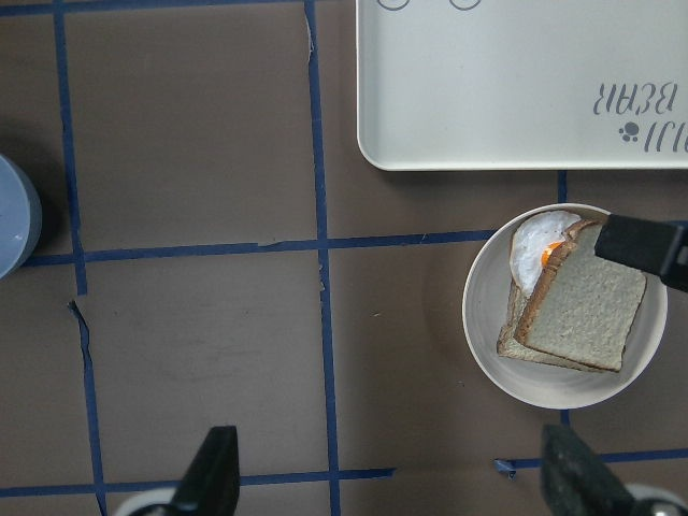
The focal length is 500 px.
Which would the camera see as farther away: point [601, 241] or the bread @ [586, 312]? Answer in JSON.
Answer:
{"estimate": "bread @ [586, 312]"}
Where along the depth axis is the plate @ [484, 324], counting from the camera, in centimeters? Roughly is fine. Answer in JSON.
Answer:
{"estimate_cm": 50}
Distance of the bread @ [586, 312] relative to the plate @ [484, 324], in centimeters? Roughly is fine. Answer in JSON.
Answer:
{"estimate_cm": 9}
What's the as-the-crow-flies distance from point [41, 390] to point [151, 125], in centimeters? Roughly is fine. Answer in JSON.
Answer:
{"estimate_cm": 29}
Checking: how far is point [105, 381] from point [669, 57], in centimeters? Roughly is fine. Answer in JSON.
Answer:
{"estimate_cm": 65}
